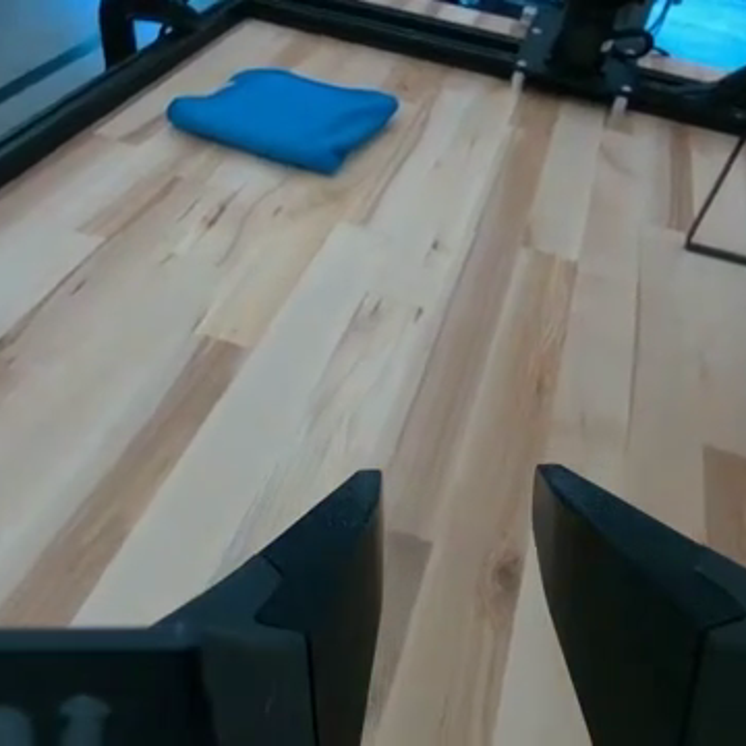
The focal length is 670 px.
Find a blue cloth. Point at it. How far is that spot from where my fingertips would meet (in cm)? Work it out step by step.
Where the fingertips would meet: pixel (456, 497), depth ≈ 11.0 cm
Blue cloth: pixel (297, 121), depth ≈ 55.7 cm
Forward = object depth - fingertip depth = 55.7 - 11.0 = 44.7 cm
Right of the fingertips ≈ -9.0 cm
Down from the fingertips ≈ -23.4 cm
Total distance = sqrt(forward^2 + right^2 + down^2) = sqrt(44.7^2 + (-9.0)^2 + (-23.4)^2) = 51.3 cm
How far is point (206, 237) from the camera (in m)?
0.46
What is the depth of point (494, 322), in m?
0.44
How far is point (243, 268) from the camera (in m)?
0.44
